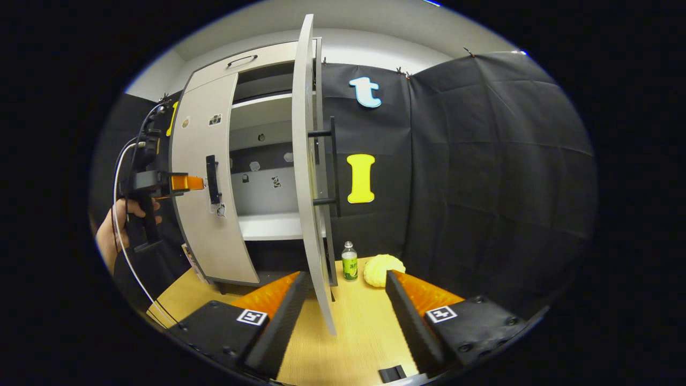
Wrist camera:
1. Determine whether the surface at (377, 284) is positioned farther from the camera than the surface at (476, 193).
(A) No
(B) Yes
A
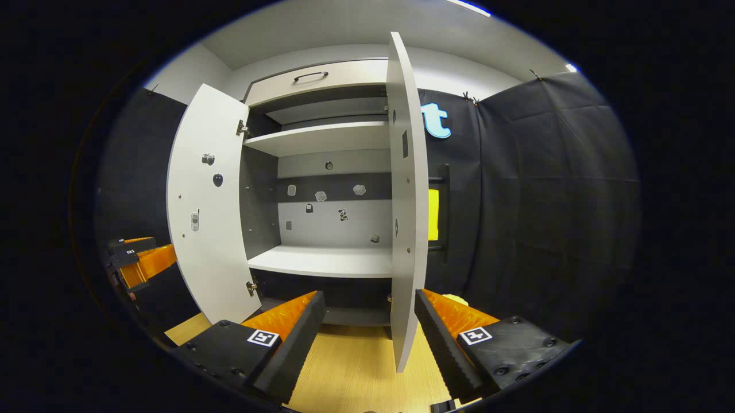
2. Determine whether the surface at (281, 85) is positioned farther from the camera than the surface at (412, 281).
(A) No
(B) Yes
B
